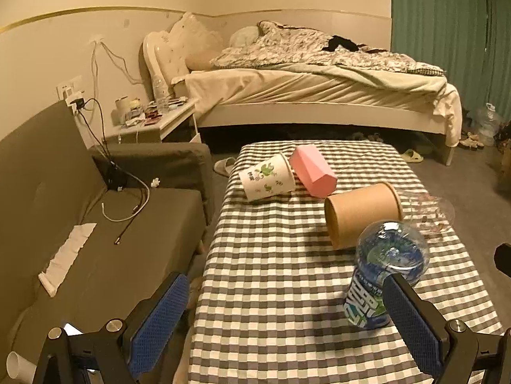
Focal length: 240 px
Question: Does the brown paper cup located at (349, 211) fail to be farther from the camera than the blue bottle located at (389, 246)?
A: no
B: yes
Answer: A: no

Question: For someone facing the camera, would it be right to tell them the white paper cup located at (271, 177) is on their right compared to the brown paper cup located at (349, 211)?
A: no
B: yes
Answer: B: yes

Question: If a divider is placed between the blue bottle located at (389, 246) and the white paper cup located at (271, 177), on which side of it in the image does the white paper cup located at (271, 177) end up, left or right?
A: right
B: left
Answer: B: left

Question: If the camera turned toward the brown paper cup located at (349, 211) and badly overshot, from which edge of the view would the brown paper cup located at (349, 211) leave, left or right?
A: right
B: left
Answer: B: left

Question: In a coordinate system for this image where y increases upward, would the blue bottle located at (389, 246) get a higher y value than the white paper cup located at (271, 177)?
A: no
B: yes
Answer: A: no

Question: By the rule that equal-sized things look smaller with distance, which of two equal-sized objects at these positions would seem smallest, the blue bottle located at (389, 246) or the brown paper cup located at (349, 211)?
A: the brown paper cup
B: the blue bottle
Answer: A: the brown paper cup

